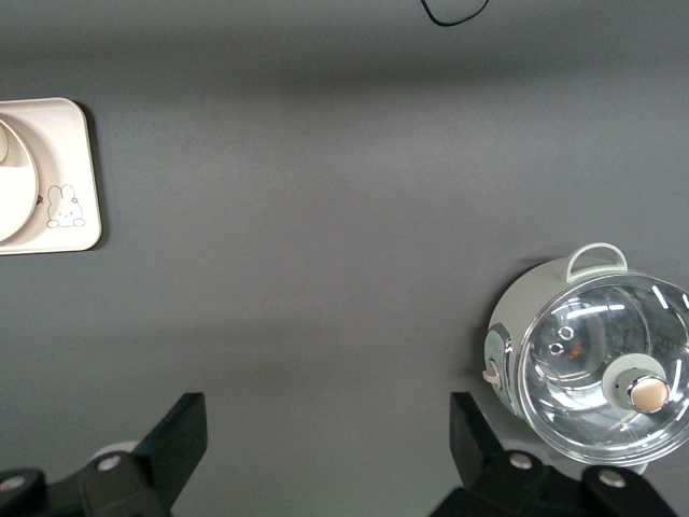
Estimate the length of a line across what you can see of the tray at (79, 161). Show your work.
Physical size ≈ 22.4 cm
Edge pixels: (43, 99), (51, 252)
Size in pixels = √((51 - 43)² + (252 - 99)²) = 153 px
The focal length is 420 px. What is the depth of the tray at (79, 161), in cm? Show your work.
Depth = focal length × physical size / size in pixels = 420 × 22.4 / 153 = 61.5 cm
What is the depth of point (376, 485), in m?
0.675
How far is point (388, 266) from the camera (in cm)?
62.2
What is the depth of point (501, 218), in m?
0.605
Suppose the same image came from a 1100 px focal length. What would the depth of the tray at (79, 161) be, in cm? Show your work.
Depth = focal length × physical size / size in pixels = 1100 × 22.4 / 153 = 161.0 cm
